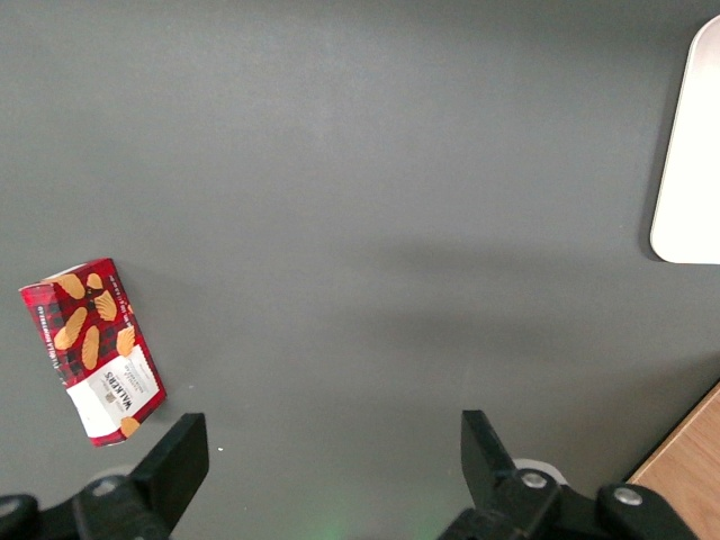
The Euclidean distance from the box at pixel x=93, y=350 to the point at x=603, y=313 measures 63.5 cm.
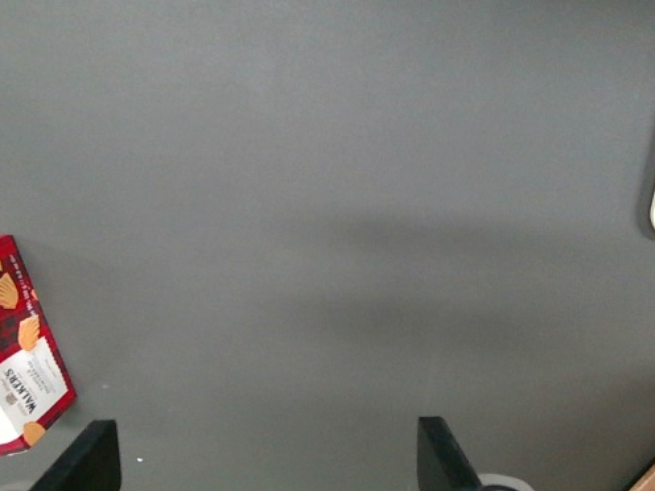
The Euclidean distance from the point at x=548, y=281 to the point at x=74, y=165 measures 51.7 cm.
